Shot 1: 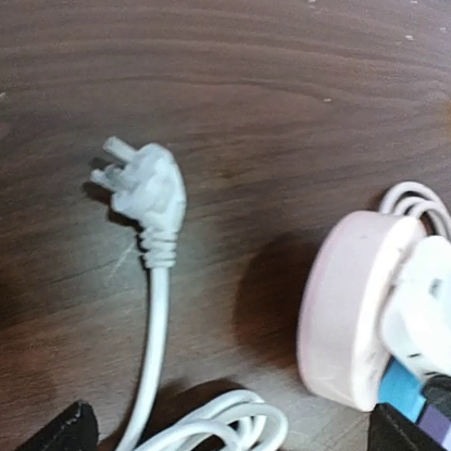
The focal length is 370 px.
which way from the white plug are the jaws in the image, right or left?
right
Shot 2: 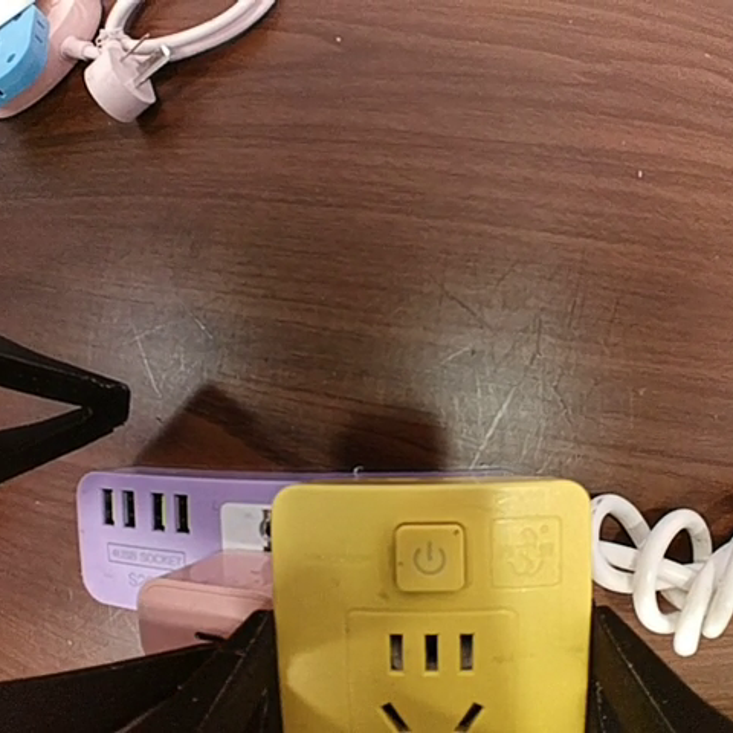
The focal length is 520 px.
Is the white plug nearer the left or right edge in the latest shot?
left
